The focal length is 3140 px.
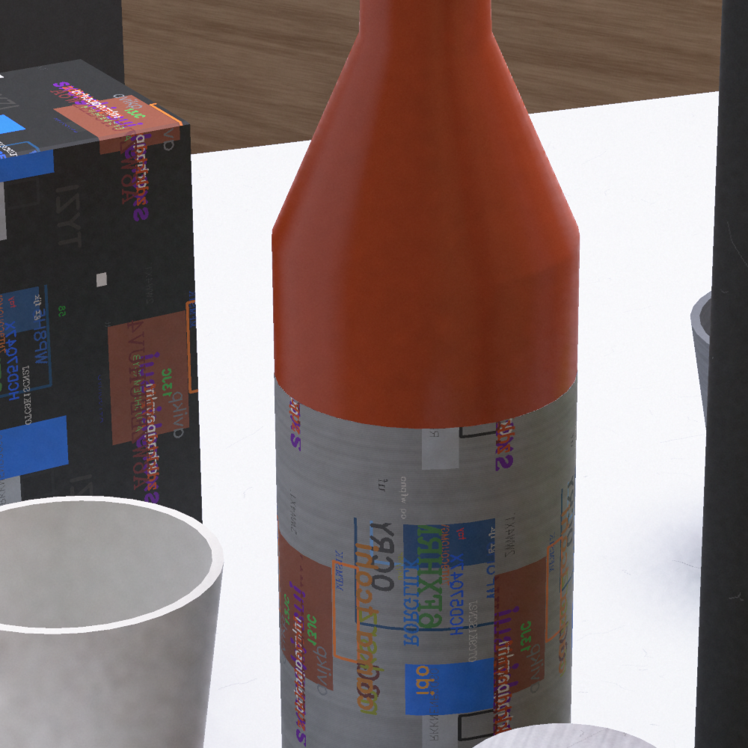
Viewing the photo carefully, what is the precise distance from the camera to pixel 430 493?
0.758 meters

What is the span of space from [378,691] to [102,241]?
16.2 cm

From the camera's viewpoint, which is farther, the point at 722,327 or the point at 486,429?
the point at 486,429

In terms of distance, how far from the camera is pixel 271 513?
3.479 ft

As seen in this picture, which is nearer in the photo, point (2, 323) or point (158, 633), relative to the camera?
point (158, 633)

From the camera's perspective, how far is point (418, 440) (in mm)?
752

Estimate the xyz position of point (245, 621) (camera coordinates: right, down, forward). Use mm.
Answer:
(-40, 78, 988)

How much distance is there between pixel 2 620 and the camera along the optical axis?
0.845 meters

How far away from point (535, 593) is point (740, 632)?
0.091m

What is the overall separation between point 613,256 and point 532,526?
0.523 metres

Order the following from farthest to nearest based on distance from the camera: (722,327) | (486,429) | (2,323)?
1. (2,323)
2. (486,429)
3. (722,327)

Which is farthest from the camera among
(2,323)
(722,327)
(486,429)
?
(2,323)

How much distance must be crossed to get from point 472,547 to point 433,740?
0.054 meters

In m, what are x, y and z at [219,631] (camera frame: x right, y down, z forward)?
(-0.048, 0.081, 0.981)

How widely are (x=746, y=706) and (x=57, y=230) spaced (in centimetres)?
25.4

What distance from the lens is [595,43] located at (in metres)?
3.472

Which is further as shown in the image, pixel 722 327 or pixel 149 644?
pixel 149 644

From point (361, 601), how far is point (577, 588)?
9.63 inches

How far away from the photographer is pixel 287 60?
3.700m

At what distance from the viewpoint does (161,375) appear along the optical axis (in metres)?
0.889

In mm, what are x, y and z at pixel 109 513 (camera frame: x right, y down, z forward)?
(-71, 38, 844)

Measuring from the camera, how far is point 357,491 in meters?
0.762

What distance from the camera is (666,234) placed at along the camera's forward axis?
1308 mm
